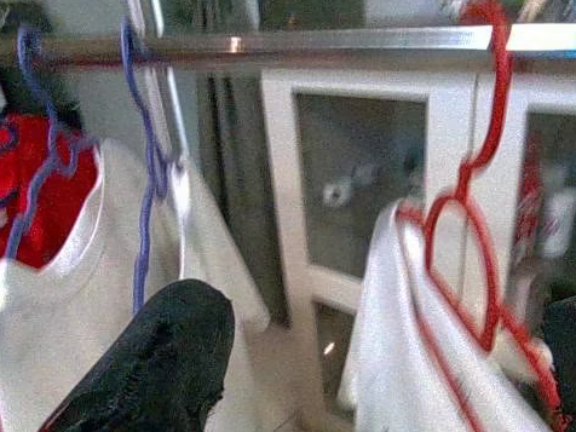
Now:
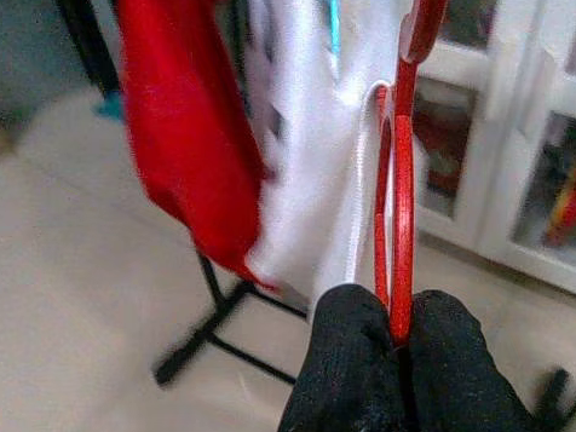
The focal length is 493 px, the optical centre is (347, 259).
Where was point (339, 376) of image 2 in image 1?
on the gripper
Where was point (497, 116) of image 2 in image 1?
hidden
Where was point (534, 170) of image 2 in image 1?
hidden
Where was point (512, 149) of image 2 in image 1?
hidden
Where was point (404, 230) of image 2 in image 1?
moved
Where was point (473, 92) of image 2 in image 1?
hidden
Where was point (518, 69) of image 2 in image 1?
hidden
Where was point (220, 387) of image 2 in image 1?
out of view
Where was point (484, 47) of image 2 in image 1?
hidden
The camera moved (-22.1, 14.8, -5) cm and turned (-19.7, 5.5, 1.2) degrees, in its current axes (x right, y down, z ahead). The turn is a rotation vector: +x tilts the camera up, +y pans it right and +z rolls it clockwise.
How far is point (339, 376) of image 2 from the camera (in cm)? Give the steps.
Same point in image 1: it moves with the camera, so can't triangulate
Estimated depth ≈ 6.6 cm
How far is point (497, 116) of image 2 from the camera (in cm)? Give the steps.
Same point in image 1: hidden, so can't triangulate
Estimated depth ≈ 89.7 cm
